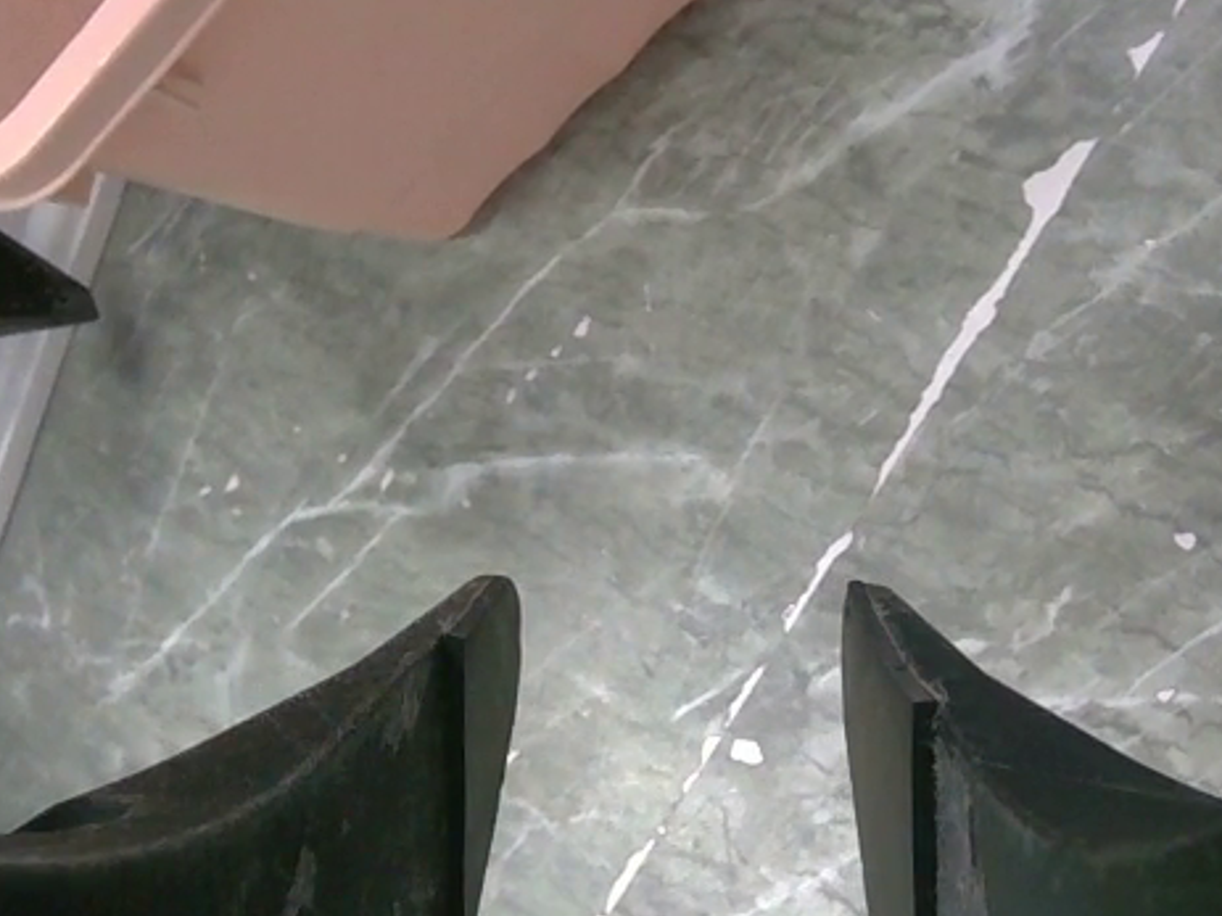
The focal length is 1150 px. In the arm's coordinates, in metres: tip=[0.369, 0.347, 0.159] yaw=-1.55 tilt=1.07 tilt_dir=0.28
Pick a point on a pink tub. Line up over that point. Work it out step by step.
Pink tub: at (294, 25)
Spot straight below the gripper: (954, 622)
Error right in the picture ~ -0.105 m
Error up in the picture ~ 0.122 m
Picture right, in the arm's axes = (cos(yaw), sin(yaw)) = (cos(-1.55), sin(-1.55)) = (0.021, -1.000)
Picture up, in the arm's axes = (-sin(yaw), cos(yaw)) = (1.000, 0.021)
Move = error right * picture right + error up * picture up = -0.105 * (0.021, -1.000) + 0.122 * (1.000, 0.021) = (0.120, 0.108) m
New position = tip + move = (0.369, 0.347) + (0.120, 0.108) = (0.489, 0.455) m
Distance to move = sqrt(0.120**2 + 0.108**2) = 0.161 m
Lined up before the move (within 0.02 m)? 0.161 >= 0.02, so no
